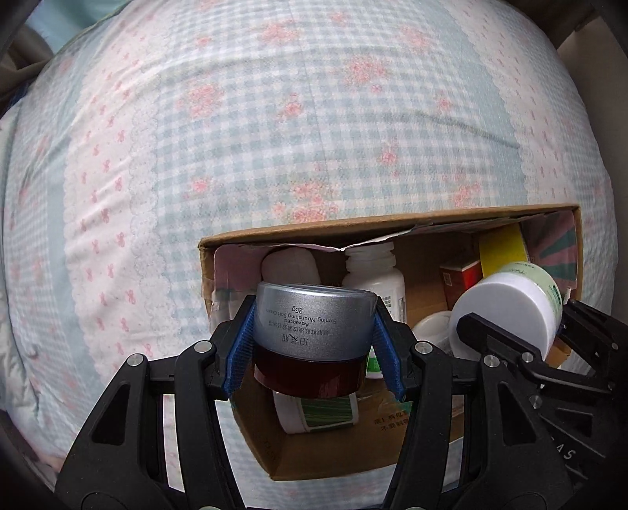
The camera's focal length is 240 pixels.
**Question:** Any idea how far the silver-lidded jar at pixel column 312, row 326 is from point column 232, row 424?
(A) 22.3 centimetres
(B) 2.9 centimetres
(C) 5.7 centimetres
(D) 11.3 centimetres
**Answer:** A

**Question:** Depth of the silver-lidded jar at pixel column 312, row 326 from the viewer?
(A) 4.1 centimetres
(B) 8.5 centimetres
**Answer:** B

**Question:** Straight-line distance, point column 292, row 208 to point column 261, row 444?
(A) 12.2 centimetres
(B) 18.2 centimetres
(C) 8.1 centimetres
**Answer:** B

